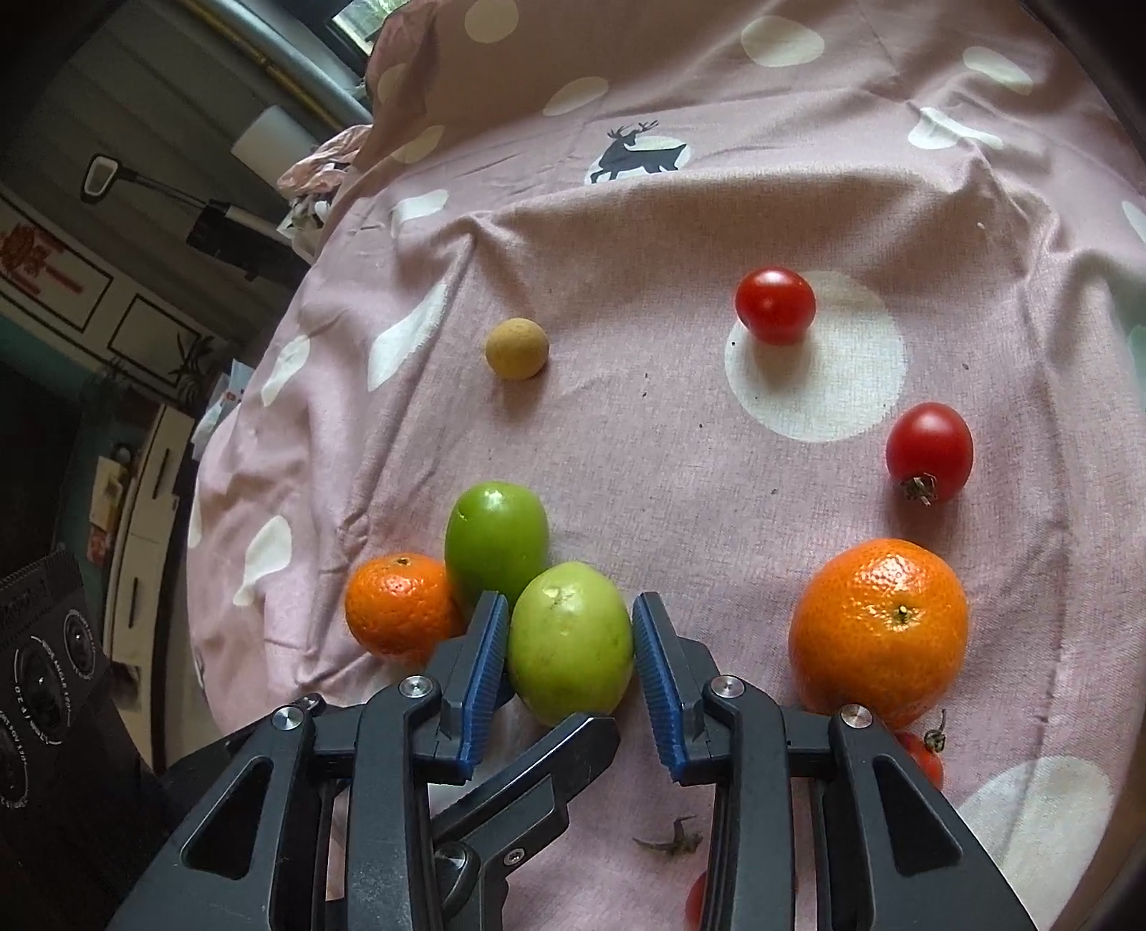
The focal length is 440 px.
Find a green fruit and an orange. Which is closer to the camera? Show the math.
Green fruit: at (499, 525), depth ~ 13.1 cm
Orange: at (877, 634), depth ~ 6.8 cm
Comparison: 6.8 < 13.1
Closer to the camera: orange
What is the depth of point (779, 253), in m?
0.14
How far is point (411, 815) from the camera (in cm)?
4.9
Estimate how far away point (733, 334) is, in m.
0.15
